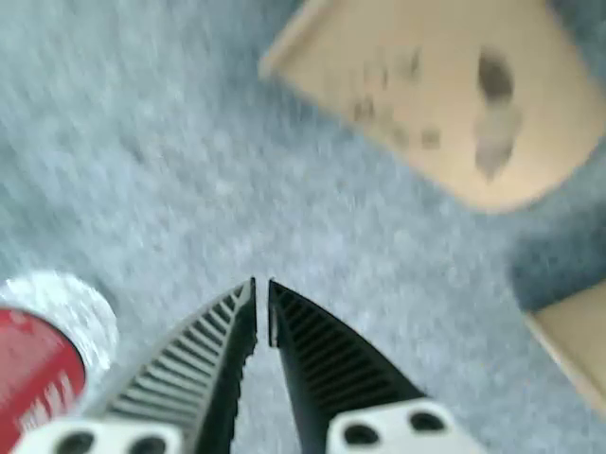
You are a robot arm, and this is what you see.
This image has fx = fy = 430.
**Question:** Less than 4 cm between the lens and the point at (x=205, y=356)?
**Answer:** no

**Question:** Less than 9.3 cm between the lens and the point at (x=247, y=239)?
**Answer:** no

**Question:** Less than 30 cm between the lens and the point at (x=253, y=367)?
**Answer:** yes

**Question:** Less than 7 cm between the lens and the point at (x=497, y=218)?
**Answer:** no

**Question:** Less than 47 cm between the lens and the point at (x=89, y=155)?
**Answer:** yes

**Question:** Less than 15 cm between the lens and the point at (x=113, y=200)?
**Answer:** no

